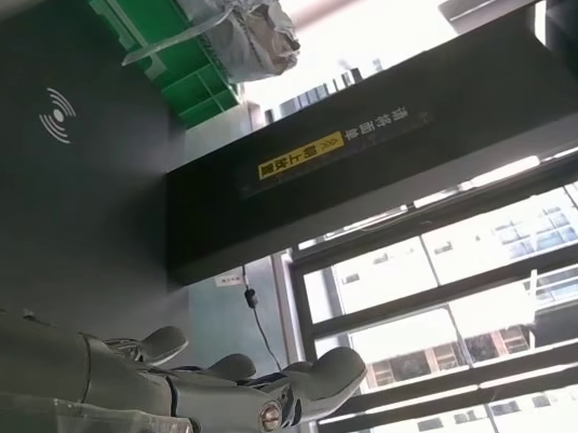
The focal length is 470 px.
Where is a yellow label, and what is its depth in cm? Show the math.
Location: (328, 144)
Opposite edges: (259, 173), (342, 137)
Size in pixels = sqrt((342 - 259)^2 + (173 - 137)^2) = 90 px
Real size: about 9.1 cm
Depth = focal length * real size / size in pixels = 470 * 9.1 / 90 = 47.5 cm
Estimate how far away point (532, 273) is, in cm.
262.6
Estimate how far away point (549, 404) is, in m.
2.389
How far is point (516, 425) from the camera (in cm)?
242.7
